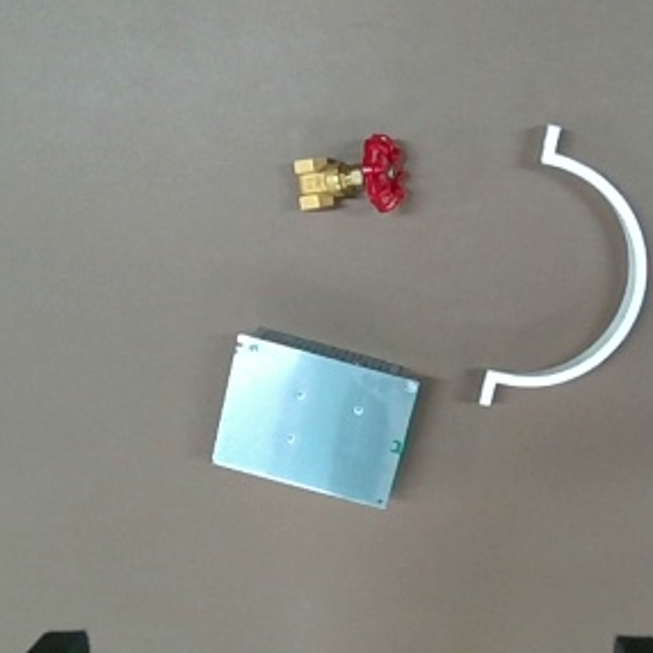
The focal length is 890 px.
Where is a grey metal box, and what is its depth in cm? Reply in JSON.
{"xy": [316, 414], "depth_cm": 62.3}
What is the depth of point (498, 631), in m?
0.689
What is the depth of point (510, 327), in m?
0.639
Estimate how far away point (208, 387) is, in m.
0.662
